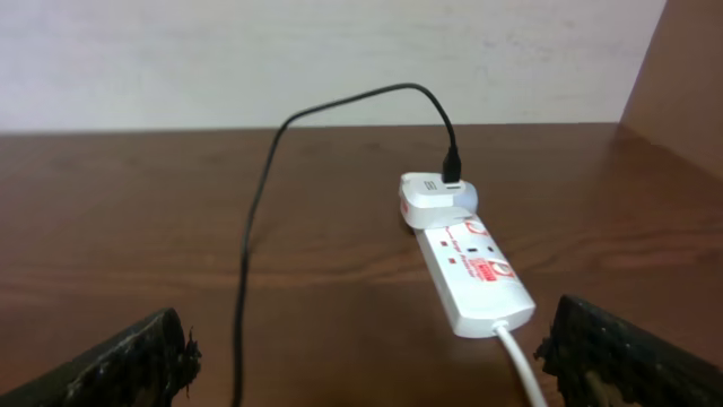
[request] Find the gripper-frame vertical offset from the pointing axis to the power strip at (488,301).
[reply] The up/down offset of the power strip at (488,301) from the tool axis, in the gripper frame, is 4.3 inches down.
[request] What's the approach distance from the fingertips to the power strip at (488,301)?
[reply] Depth-wise, along the approach, the power strip at (488,301) lies in front of the fingers by 5.8 inches.
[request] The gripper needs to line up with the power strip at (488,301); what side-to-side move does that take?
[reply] The left-right offset of the power strip at (488,301) with respect to the end effector is 3.8 inches right.
